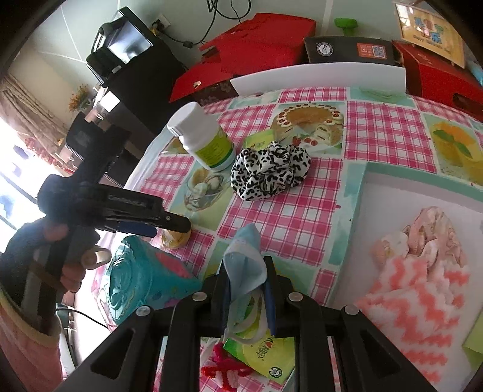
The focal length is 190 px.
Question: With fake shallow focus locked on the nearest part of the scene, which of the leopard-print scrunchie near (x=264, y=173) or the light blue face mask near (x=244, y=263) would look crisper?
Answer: the light blue face mask

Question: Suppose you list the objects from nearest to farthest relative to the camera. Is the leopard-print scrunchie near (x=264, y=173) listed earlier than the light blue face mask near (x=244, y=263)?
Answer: no

